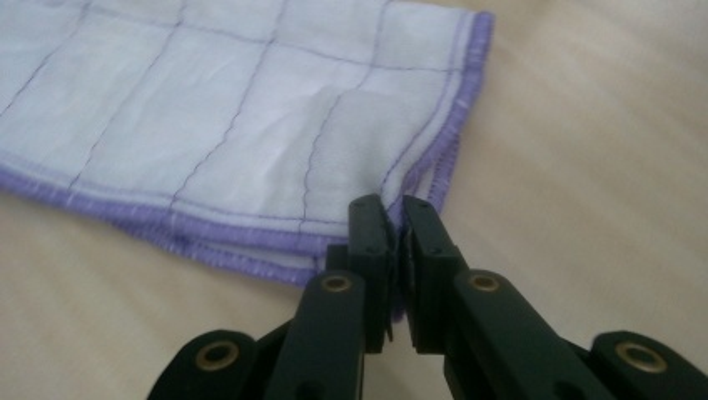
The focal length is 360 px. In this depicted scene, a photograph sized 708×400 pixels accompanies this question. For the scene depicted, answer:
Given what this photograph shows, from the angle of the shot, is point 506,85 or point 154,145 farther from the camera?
point 506,85

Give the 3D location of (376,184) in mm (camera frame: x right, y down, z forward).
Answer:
(7, -5, 108)

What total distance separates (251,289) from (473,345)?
0.224 ft

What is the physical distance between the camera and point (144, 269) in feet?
0.421

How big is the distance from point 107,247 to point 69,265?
0.014 m

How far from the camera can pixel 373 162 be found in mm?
111

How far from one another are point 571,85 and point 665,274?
0.083 meters

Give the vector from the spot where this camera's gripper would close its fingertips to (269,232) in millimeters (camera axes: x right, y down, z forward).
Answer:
(-32, 3, -10)

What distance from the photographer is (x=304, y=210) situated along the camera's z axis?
0.346 feet

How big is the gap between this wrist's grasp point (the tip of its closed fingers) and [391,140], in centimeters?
2.6

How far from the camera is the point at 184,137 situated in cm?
12.4

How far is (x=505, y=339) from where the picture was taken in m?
0.053

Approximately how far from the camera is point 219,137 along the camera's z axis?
123mm

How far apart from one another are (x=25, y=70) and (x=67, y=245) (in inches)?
2.83

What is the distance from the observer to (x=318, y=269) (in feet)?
0.324

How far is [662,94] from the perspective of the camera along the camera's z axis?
154mm

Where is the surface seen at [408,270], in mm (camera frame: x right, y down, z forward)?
(12, 16, 82)

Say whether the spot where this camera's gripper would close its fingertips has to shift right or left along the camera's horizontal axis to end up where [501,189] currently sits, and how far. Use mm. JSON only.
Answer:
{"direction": "right", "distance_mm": 48}

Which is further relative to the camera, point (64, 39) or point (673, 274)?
point (64, 39)

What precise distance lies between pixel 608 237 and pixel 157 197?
15.4 centimetres

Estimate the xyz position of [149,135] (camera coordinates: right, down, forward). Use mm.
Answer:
(-71, -22, 126)

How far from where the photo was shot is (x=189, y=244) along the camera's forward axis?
10.8cm

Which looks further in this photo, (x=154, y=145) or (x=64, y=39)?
(x=64, y=39)

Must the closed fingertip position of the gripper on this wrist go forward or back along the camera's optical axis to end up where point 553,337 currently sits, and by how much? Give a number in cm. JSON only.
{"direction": "back", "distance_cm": 5.9}

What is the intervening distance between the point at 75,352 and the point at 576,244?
175mm
